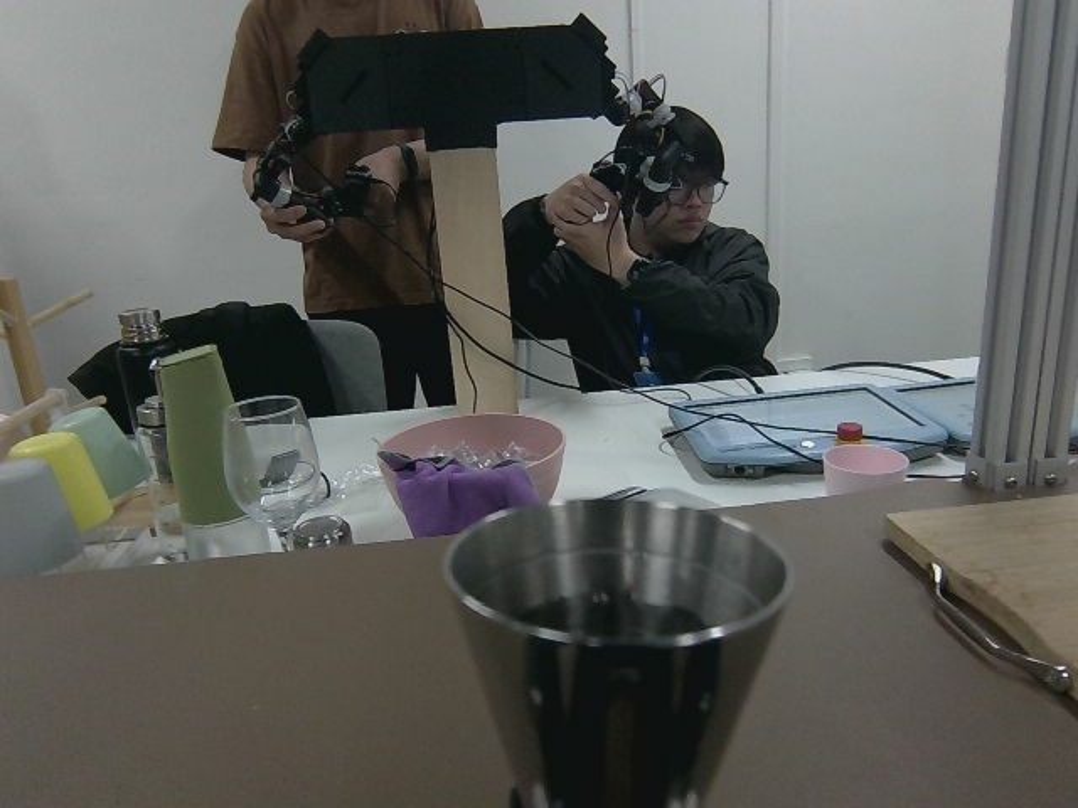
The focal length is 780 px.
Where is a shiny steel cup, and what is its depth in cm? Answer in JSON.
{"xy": [619, 618], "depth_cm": 19.0}
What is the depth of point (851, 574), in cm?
50.6
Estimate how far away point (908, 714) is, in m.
0.381
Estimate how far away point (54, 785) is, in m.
0.374
